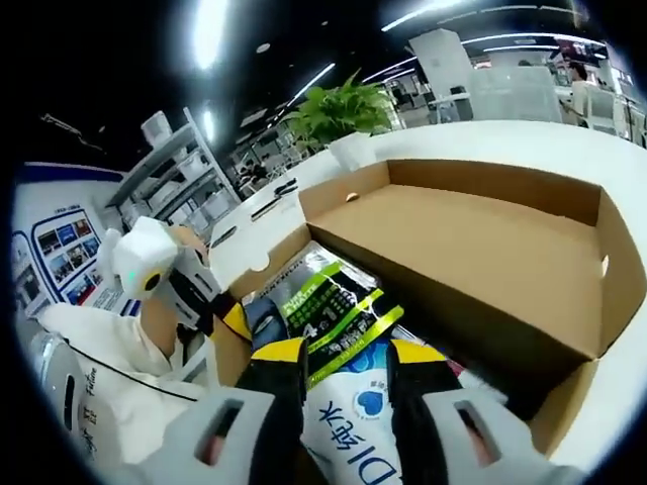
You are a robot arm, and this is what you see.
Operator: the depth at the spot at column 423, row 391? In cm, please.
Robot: 6.1 cm
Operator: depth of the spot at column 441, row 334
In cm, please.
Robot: 13.6 cm
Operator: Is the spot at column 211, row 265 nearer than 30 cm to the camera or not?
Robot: No
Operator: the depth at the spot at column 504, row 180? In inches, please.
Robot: 6.5 in
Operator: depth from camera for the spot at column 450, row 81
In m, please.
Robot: 3.267 m
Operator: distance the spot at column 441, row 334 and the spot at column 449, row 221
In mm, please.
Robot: 96 mm
